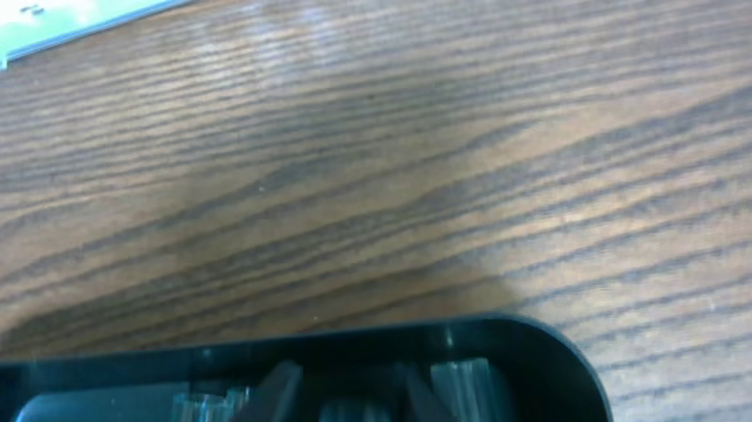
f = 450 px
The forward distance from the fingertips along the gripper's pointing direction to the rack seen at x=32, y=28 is 129 millimetres.
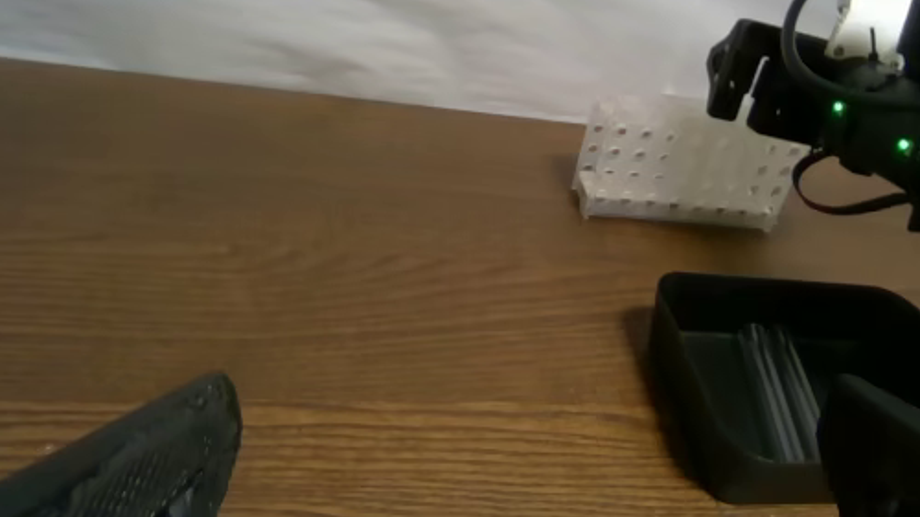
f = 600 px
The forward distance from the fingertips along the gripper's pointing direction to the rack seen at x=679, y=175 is 392 millimetres.
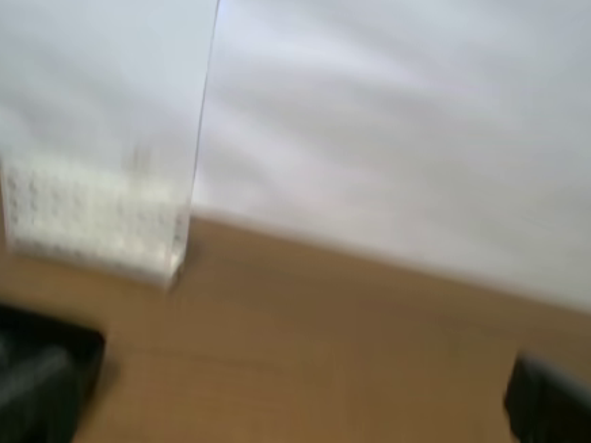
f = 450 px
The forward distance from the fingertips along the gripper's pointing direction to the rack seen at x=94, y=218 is 333 millimetres.
